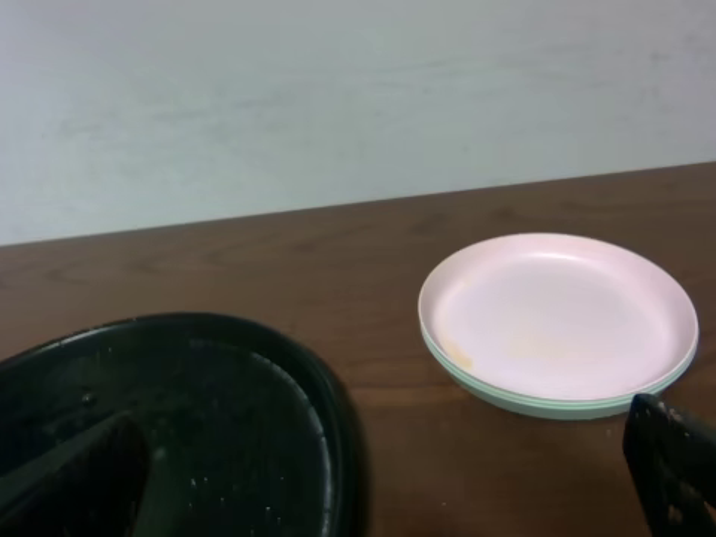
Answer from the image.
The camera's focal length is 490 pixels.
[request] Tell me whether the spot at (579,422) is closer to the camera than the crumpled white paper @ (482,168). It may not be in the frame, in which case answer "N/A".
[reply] N/A
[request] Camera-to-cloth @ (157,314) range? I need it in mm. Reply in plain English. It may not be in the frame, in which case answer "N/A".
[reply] N/A
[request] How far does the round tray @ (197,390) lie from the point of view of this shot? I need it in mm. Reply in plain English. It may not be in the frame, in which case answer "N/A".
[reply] Roughly 361 millimeters from the viewpoint.
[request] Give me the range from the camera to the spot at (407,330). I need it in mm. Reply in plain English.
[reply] It's 387 millimeters away.
